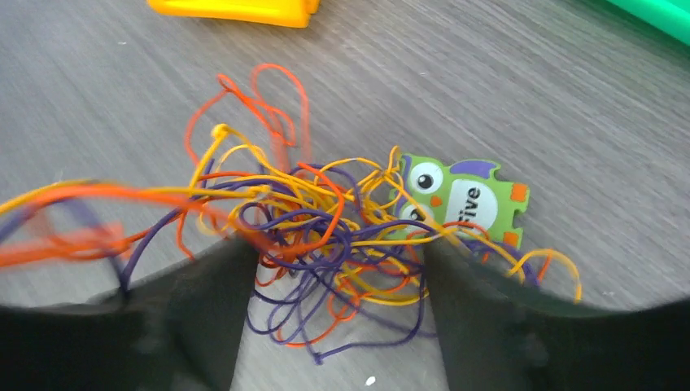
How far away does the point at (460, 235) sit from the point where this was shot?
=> 181 mm.
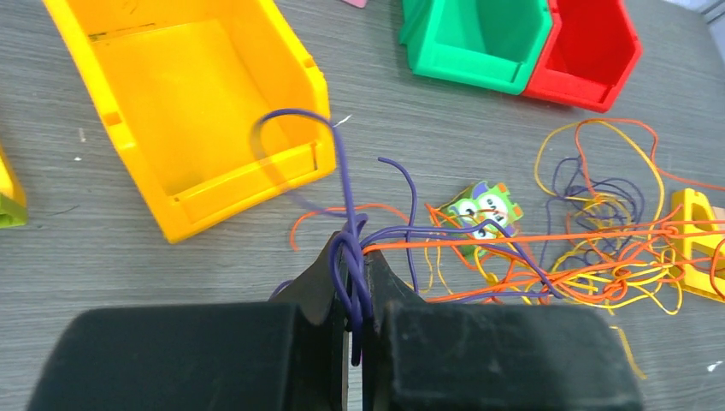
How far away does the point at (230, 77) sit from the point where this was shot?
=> 294 mm.
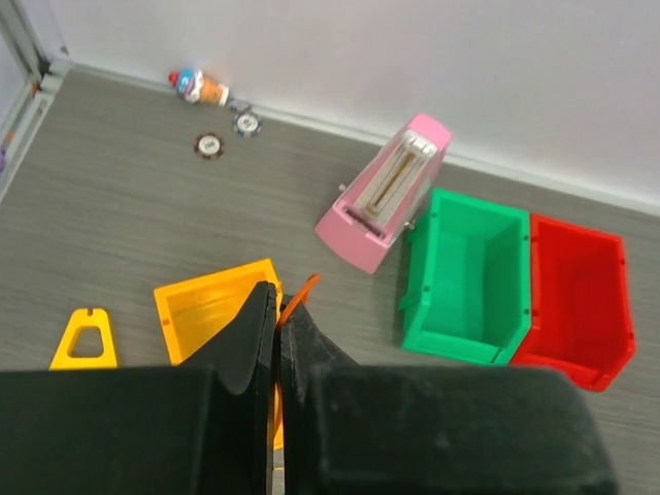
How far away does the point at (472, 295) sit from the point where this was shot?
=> 577 mm.
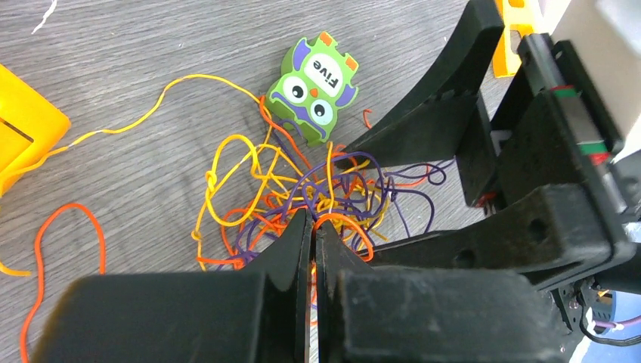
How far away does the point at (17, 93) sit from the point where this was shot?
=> 117 mm.
